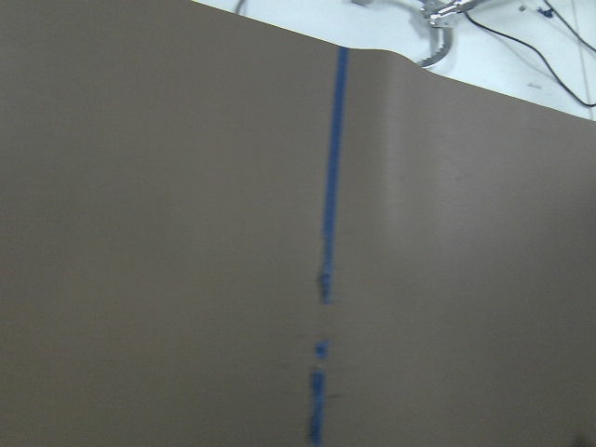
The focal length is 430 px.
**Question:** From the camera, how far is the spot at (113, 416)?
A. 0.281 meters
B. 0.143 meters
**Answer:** A.

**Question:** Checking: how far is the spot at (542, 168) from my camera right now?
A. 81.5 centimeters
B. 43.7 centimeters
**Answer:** B.

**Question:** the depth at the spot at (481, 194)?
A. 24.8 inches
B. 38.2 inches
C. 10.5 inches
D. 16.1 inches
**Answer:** D.

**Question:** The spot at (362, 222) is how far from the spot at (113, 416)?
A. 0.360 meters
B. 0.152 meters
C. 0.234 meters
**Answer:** C.

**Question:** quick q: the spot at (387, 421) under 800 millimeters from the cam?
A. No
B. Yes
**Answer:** B.

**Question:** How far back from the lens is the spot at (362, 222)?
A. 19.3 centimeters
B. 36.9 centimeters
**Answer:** B.

